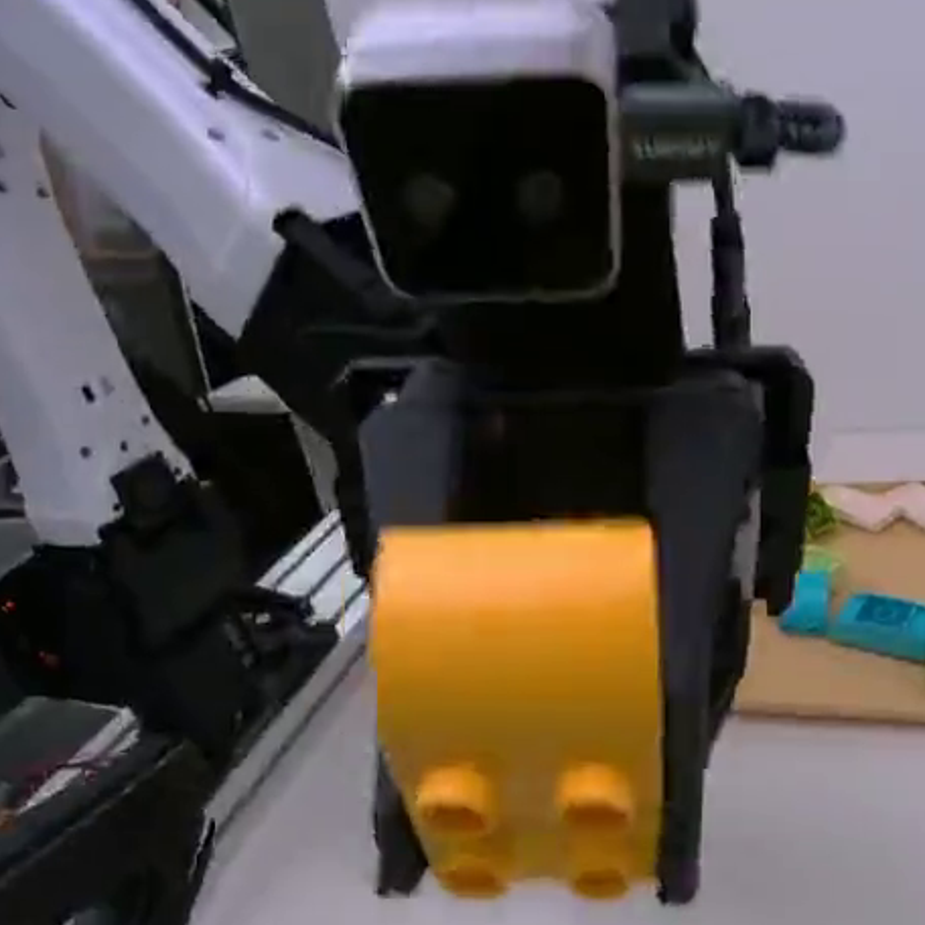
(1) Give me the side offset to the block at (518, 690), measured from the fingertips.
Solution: 0.7 cm left
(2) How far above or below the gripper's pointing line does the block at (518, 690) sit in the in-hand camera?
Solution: 1.6 cm up
